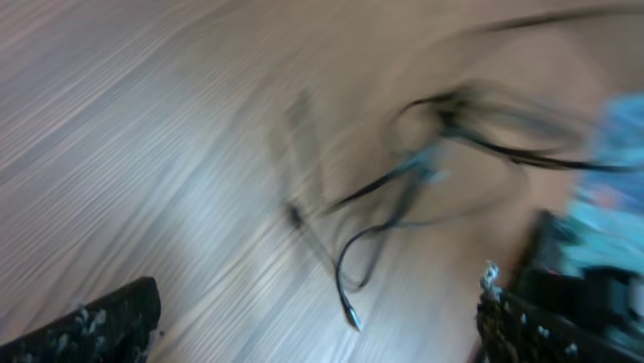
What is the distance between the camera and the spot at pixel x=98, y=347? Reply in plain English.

Looking through the camera, the spot at pixel x=98, y=347 is about 0.071 meters away.

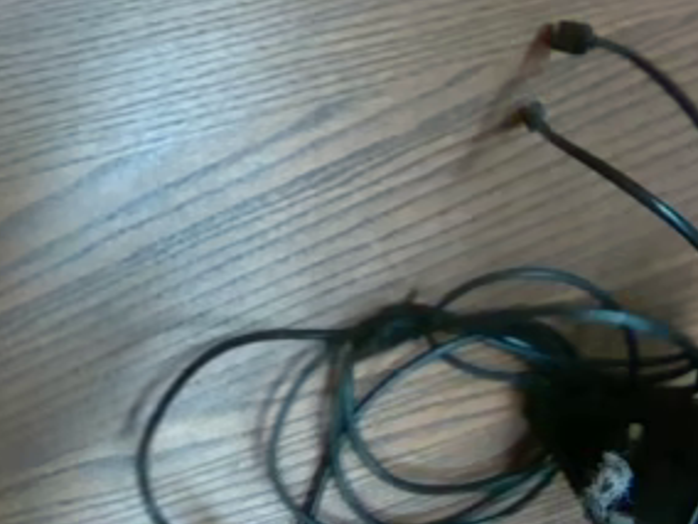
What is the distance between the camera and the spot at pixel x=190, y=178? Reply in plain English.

Looking through the camera, the spot at pixel x=190, y=178 is about 0.348 meters away.

